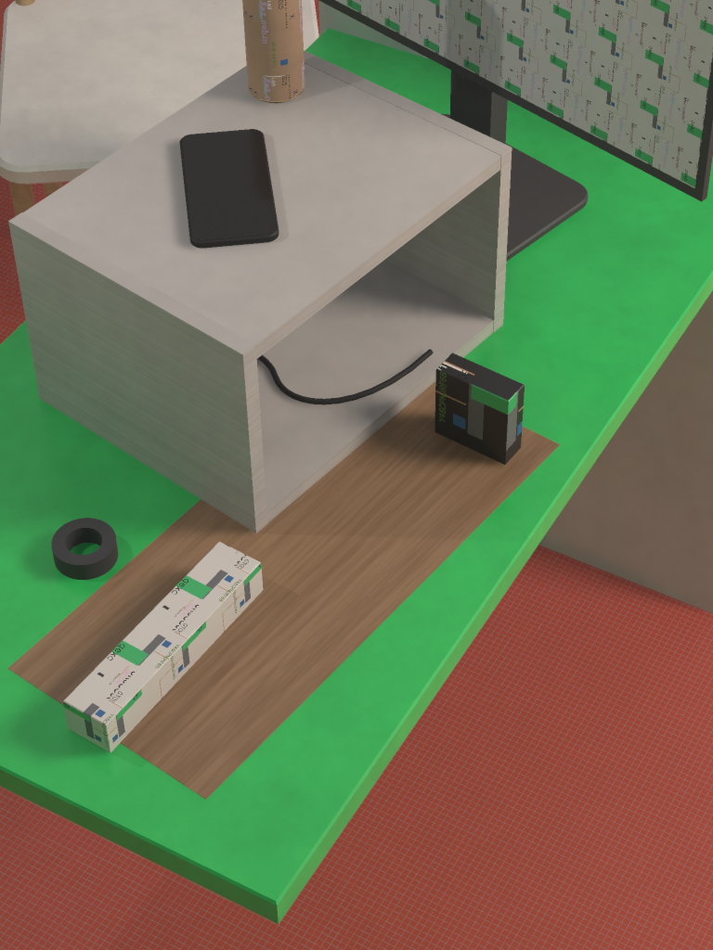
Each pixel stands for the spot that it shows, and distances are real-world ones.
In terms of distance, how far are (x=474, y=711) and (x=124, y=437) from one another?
85.9cm

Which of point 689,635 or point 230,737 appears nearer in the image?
point 230,737

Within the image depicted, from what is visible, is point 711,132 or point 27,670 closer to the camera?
point 27,670

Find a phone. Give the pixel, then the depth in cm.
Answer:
(227, 188), 174.0 cm

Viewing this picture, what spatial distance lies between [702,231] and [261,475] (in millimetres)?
598

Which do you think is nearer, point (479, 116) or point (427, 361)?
point (427, 361)

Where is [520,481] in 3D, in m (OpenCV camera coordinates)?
(0.147, 0.005, 1.789)

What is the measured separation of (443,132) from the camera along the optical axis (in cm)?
180.8

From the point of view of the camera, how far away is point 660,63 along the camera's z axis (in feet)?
5.847

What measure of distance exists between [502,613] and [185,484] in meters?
0.928

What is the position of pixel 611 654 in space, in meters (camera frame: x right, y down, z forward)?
(0.329, 0.232, 2.574)

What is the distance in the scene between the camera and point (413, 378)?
6.115ft

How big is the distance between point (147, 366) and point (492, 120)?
0.510 metres

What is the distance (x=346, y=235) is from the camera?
1.705 m

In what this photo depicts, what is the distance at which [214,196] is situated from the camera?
1.733 metres

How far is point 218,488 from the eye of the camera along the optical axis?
174.7 cm

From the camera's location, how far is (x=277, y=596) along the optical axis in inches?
66.80

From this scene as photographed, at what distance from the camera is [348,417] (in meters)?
1.828
